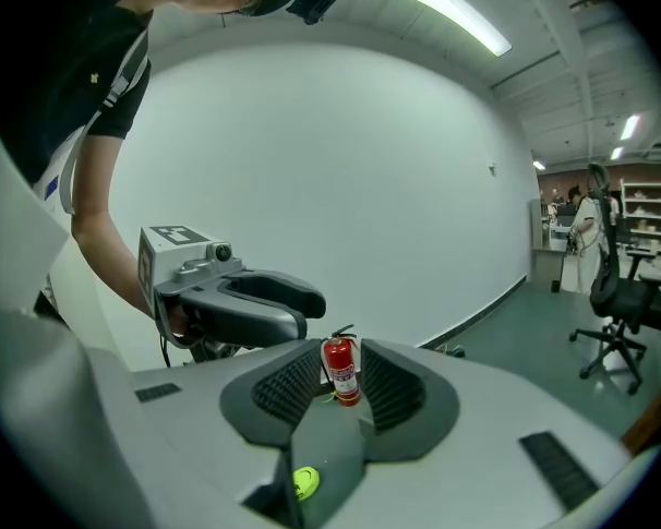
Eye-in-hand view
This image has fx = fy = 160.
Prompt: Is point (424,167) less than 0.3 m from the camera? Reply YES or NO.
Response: NO

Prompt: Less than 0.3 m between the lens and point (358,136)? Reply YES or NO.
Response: NO

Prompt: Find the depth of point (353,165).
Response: 0.677 m

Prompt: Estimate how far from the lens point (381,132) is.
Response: 0.656 m

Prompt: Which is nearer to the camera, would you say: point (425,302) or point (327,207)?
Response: Point (327,207)

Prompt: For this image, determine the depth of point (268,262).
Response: 0.711 m

